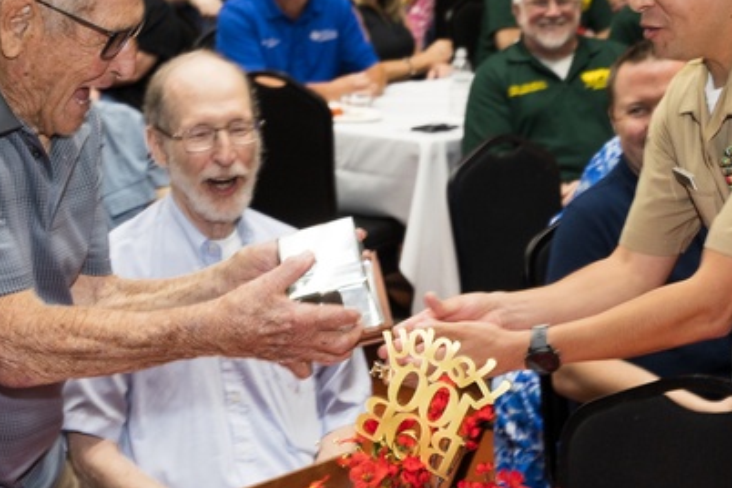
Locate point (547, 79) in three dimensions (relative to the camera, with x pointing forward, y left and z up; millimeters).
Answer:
(5747, -625, 568)

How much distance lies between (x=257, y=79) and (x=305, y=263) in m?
3.35

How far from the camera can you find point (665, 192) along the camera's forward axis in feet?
9.46

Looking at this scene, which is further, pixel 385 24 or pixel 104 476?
pixel 385 24

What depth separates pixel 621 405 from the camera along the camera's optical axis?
276 cm

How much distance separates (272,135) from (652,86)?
2154mm

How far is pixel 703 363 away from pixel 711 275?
2.53 ft

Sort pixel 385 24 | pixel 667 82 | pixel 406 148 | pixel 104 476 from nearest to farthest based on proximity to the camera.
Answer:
pixel 104 476 → pixel 667 82 → pixel 406 148 → pixel 385 24

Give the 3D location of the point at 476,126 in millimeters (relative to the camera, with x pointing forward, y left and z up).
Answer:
(5768, -381, 405)

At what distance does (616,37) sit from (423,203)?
66.7 inches

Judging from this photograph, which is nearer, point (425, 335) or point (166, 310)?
point (425, 335)

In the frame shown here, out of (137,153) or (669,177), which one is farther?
(137,153)

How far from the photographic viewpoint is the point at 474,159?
15.5 feet

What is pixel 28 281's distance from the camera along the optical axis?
7.37ft

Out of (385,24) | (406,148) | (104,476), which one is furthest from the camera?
(385,24)

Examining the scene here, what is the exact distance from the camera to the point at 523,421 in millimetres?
3080

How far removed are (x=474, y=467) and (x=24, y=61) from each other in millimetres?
843

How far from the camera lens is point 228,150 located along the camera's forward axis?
125 inches

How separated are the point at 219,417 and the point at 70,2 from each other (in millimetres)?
1004

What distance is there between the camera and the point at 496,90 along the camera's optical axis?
5716mm

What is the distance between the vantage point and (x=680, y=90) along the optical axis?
110 inches

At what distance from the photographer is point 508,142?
4910 millimetres

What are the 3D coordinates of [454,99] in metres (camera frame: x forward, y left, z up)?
(6.80, -0.36, 0.59)
